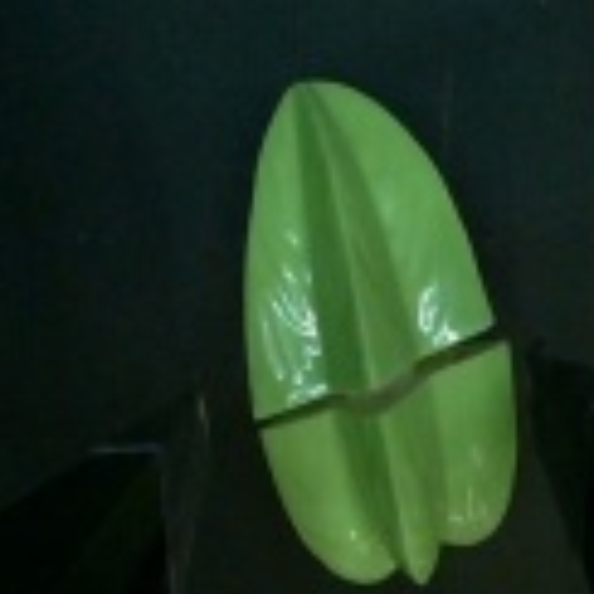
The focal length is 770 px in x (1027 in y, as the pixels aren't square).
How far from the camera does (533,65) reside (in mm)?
154

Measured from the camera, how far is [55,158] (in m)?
0.17

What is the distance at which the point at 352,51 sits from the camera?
0.16m

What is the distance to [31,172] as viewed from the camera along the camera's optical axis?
0.572ft

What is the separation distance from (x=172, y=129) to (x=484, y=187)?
0.222 ft

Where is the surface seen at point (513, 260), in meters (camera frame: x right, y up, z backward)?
(0.047, 0.006, -0.162)

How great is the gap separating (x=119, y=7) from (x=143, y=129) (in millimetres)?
20

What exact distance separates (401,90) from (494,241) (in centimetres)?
3.1

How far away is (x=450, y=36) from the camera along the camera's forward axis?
155 millimetres

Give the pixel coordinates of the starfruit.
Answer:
[377, 348]

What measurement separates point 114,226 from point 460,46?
3.19 inches

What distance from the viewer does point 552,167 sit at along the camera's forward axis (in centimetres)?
15.7

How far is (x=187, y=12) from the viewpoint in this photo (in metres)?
0.16

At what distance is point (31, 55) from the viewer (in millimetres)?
169

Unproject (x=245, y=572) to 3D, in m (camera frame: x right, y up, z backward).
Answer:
(-0.012, -0.050, -0.185)
